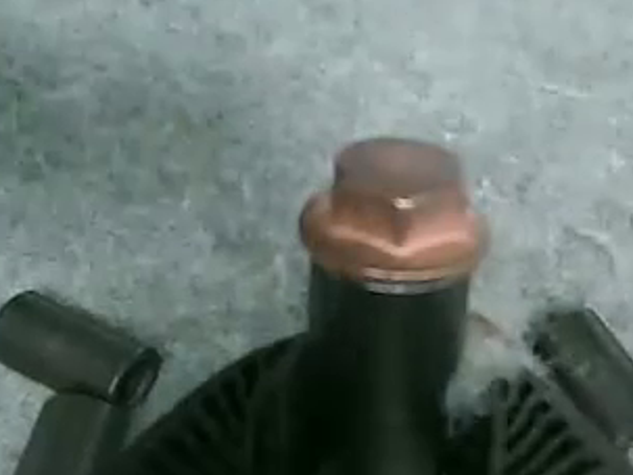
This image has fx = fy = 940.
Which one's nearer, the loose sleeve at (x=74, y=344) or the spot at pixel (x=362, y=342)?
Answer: the spot at pixel (x=362, y=342)
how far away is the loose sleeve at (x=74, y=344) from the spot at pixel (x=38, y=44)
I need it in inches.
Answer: about 4.8 in
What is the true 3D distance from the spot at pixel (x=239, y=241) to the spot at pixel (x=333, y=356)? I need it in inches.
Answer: about 5.7 in
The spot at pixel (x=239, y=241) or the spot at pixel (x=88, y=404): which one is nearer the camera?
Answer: the spot at pixel (x=88, y=404)
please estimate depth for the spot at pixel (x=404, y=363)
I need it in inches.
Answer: about 4.2 in
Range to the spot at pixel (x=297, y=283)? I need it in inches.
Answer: about 9.5 in
